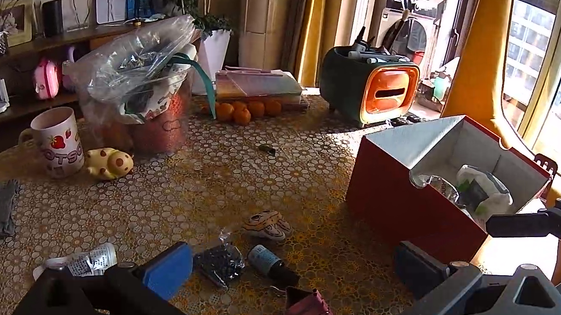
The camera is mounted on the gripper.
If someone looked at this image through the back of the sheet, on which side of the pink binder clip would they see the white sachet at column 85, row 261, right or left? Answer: right
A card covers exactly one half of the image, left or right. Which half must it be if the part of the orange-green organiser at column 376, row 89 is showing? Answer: left
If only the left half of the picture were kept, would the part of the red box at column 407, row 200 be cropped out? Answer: yes
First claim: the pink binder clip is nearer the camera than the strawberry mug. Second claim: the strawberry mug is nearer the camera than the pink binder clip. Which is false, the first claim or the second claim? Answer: the second claim
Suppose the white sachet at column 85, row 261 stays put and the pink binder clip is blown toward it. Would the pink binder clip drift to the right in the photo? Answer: no
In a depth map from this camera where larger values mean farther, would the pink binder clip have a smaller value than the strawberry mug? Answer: yes
